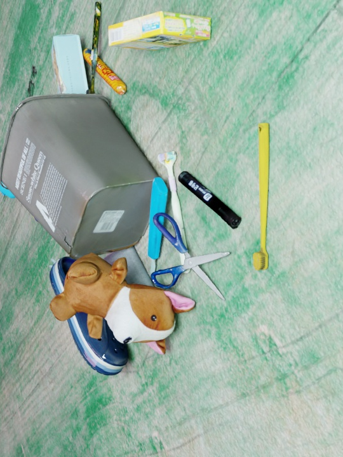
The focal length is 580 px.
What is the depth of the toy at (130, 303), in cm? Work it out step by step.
Edge pixels: (66, 273), (173, 332)
Actual span ≈ 18.8 cm
Span in pixels = √((173 - 66)² + (332 - 273)²) = 122 px
Depth = focal length · actual span / span in pixels = 580 · 18.8 / 122 = 89.4 cm
